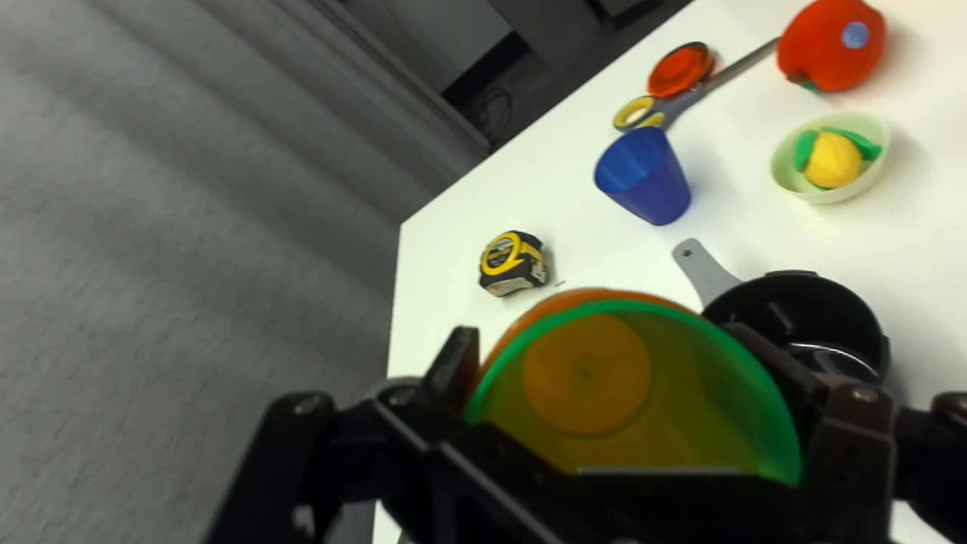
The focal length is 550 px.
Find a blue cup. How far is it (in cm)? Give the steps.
Location: (646, 181)
Edge pixels: (620, 137), (662, 225)
Span in pixels = sqrt((662 - 620)^2 + (225 - 137)^2) = 98 px
Physical span: about 10.0 cm
Depth = focal length * physical span / span in pixels = 550 * 10.0 / 98 = 56.1 cm
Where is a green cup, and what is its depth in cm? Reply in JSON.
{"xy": [763, 423], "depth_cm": 14.0}
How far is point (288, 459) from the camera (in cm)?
9.6
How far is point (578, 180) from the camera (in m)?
0.71
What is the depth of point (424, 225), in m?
0.97
